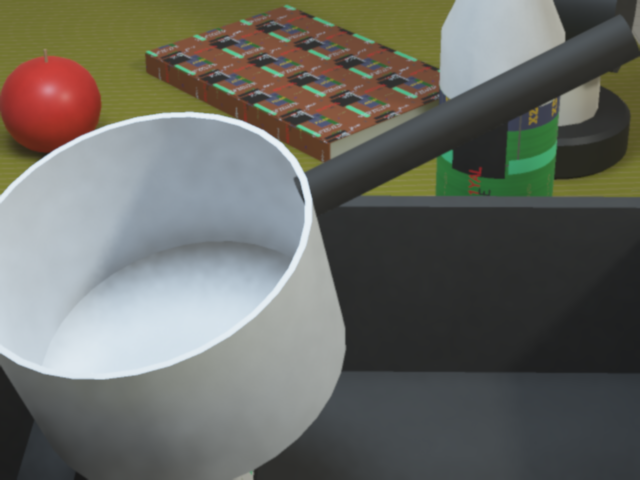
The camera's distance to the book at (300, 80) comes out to 129 cm.
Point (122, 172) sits 81 cm from the camera.
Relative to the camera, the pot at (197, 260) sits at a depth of 84 cm.
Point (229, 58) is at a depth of 133 cm.
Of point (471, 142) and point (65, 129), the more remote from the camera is point (65, 129).
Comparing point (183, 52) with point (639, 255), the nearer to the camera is point (639, 255).
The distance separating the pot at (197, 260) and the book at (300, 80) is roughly 48 cm.
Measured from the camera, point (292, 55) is 134 cm away.
